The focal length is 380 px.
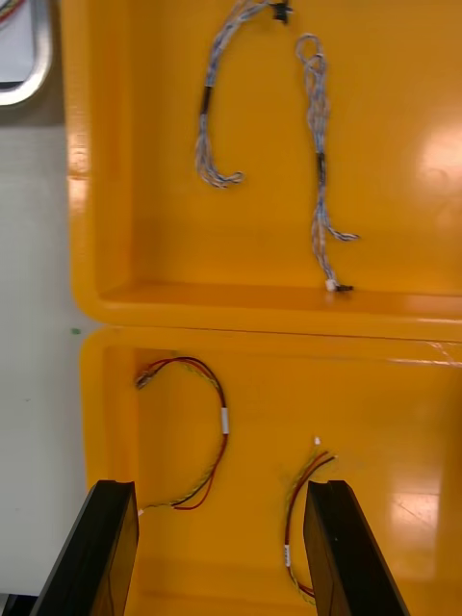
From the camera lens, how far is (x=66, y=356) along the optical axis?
12.81 inches

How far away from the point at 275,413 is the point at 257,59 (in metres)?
0.272

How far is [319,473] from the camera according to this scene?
330 mm

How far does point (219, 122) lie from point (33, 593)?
0.482 meters

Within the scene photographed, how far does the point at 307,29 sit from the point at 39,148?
215 mm

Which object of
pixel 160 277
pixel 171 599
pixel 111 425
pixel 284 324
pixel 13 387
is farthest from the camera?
pixel 171 599

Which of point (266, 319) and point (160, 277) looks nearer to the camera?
point (266, 319)

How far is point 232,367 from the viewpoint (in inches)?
12.44

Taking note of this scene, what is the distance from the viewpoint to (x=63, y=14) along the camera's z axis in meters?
0.214

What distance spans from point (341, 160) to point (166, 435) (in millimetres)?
265

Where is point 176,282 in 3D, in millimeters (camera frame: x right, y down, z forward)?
(-37, -20, 305)

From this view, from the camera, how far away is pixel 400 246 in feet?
0.944

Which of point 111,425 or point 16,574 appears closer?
point 111,425

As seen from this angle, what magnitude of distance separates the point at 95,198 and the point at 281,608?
0.399 metres

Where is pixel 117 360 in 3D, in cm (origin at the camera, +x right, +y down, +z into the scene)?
(-7.8, 3.9, 28.2)

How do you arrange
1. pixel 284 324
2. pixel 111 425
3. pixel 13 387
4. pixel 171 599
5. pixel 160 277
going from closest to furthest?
1. pixel 284 324
2. pixel 111 425
3. pixel 160 277
4. pixel 13 387
5. pixel 171 599

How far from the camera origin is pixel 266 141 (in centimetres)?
27.8

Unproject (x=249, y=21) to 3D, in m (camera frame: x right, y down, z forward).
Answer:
(0.019, -0.200, 0.263)

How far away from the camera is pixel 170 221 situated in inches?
11.65

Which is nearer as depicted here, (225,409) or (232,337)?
(232,337)

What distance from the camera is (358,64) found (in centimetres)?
26.4

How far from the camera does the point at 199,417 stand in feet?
1.072

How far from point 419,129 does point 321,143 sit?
2.76 inches
